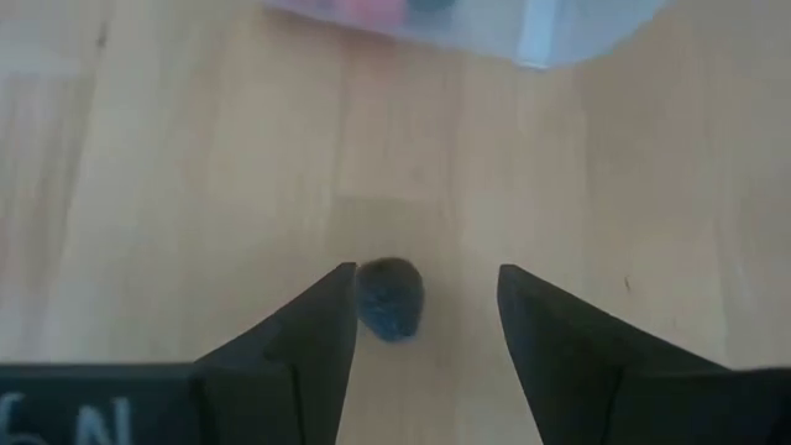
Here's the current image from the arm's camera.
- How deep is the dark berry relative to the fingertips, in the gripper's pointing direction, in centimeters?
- 2 cm
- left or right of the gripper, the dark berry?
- left
